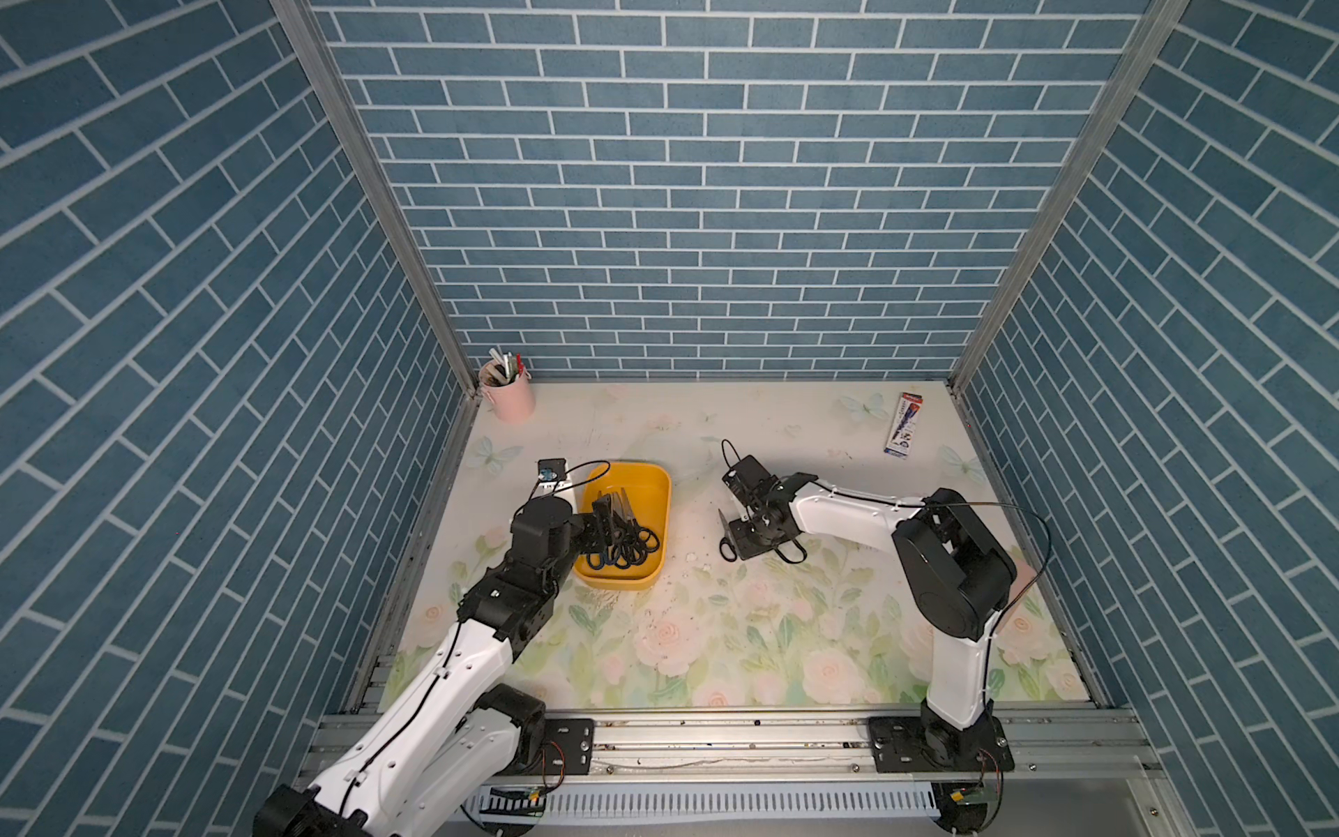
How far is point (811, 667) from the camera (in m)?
0.832
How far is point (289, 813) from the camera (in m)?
0.392
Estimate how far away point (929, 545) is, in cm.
51.7
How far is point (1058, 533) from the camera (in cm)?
94.0
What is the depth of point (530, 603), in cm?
56.2
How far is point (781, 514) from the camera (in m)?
0.709
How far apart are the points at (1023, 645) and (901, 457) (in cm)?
39.9
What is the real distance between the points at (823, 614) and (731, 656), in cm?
17.5
